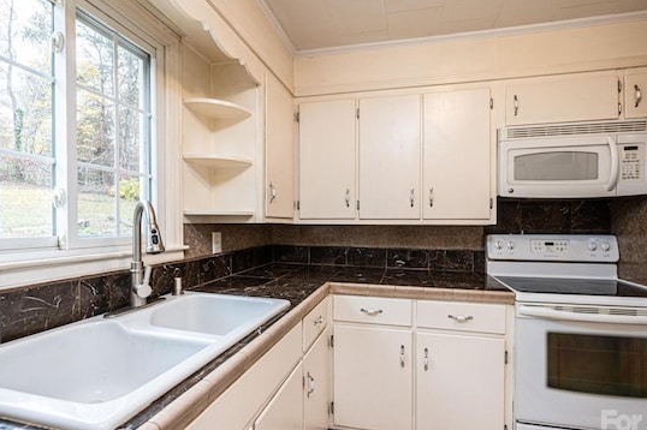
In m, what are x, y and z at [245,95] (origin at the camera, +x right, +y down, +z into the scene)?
(-0.40, -0.62, 1.74)

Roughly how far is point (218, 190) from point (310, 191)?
1.99ft

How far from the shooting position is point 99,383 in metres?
1.00

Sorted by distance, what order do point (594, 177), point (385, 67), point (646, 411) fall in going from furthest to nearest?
point (385, 67)
point (594, 177)
point (646, 411)

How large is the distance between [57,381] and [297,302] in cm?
76

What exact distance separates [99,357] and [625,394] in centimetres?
210

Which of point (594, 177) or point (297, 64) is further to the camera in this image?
point (297, 64)

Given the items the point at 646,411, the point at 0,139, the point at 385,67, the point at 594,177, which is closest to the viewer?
the point at 0,139

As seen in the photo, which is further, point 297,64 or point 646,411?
point 297,64

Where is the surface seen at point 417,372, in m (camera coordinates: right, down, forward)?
(0.49, 0.81, 1.61)

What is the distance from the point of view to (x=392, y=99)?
201 centimetres

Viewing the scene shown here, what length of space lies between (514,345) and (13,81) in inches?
84.5

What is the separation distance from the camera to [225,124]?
1.77 metres

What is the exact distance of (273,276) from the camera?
1922 millimetres

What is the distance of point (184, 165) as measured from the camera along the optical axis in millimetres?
1604

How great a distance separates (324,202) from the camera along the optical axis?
212 centimetres

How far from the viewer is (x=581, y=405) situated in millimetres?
1384

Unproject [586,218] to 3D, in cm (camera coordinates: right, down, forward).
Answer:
(165, 2, 194)

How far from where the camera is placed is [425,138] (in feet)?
6.40

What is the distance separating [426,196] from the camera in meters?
1.94

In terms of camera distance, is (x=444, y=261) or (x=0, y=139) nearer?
(x=0, y=139)

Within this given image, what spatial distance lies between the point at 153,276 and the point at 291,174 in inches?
40.2

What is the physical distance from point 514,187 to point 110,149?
6.37ft
